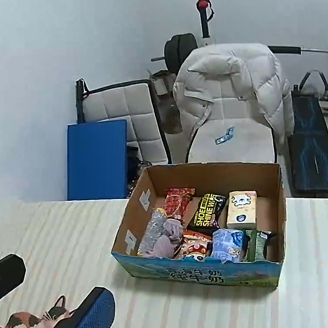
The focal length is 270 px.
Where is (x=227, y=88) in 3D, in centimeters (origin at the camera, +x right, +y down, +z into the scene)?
(31.4, -40.2, 136.5)

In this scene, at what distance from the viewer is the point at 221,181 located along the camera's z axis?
638 mm

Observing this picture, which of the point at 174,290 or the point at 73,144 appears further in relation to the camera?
the point at 73,144

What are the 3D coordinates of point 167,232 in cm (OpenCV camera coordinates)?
(0.5, 14.4, 56.2)

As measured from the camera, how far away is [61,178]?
3.865 feet

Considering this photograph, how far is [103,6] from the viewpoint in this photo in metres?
1.38

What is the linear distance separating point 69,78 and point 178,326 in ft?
3.77

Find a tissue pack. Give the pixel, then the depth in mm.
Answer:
(242, 209), 563 mm

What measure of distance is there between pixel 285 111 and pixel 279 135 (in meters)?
0.14

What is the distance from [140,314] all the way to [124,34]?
163.0 centimetres

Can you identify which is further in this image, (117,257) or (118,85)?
(118,85)

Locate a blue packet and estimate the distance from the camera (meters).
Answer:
(228, 246), 0.507 meters

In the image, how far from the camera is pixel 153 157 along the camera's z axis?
52.47 inches

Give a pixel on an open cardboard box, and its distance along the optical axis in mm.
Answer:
(282,213), 483 mm

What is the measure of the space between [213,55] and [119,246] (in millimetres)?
1079

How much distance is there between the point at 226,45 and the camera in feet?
4.20

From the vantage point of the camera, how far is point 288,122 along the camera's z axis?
4.643 ft

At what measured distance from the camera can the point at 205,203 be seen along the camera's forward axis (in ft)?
2.09

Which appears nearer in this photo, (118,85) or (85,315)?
(85,315)

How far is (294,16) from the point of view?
1613 millimetres

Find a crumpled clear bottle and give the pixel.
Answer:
(153, 233)
